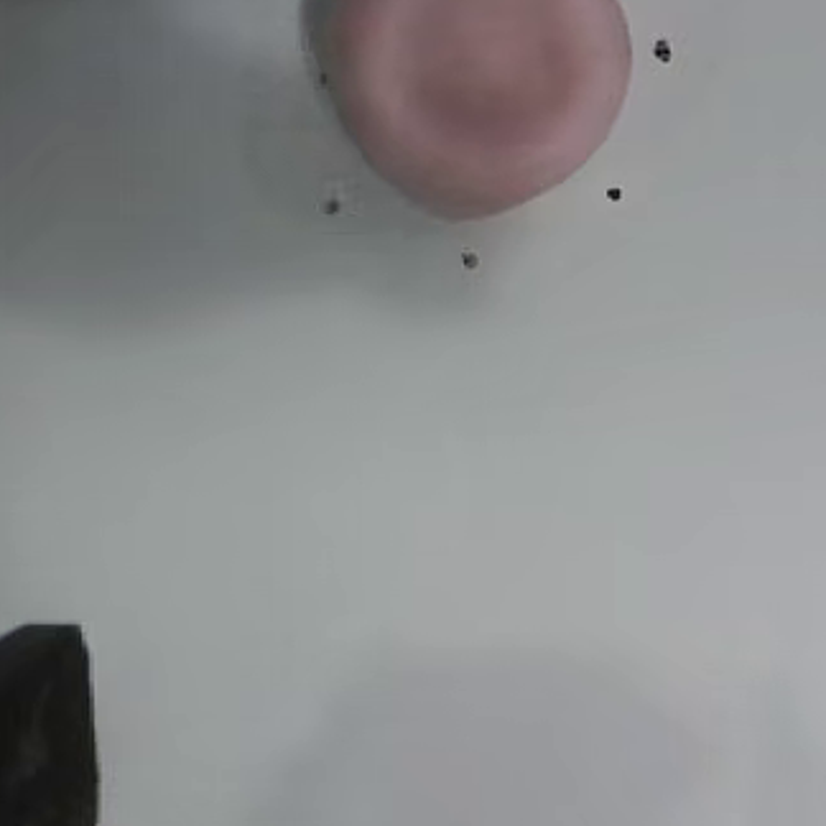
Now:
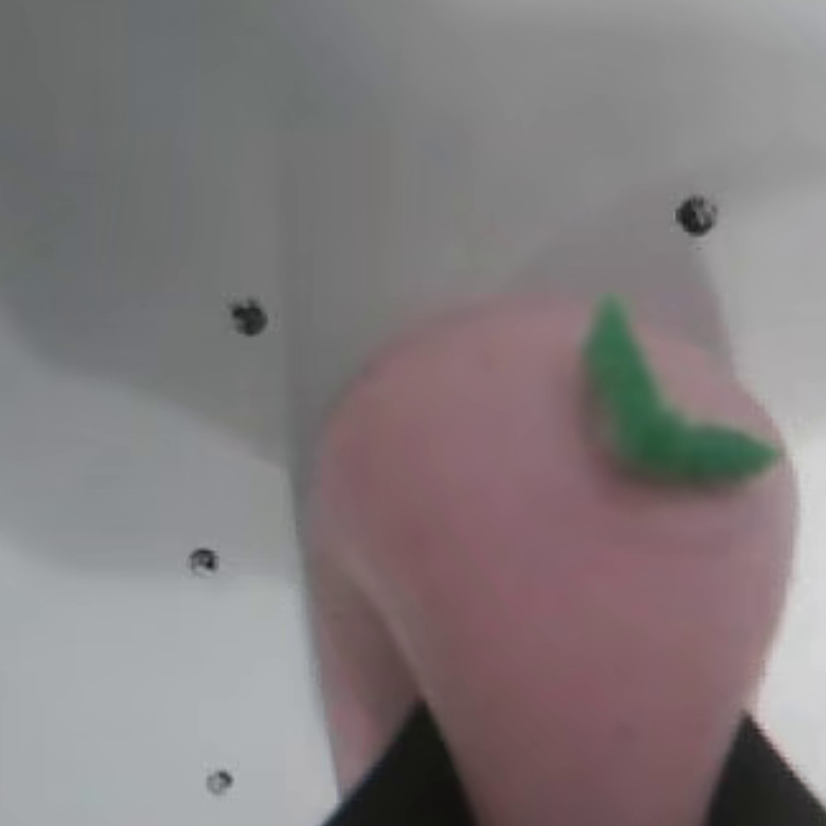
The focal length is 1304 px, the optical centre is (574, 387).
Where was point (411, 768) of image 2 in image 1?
on the gripper
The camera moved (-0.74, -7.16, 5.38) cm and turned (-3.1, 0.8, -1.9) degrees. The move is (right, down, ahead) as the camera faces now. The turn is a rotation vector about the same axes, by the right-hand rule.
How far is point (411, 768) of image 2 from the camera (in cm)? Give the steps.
In image 1: it moves with the camera, so can't triangulate
Estimated depth ~ 9.1 cm
